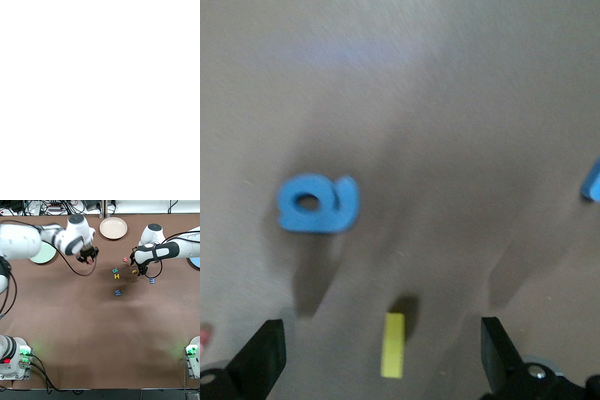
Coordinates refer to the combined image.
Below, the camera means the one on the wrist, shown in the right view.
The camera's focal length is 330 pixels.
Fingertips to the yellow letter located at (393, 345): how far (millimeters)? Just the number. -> 23
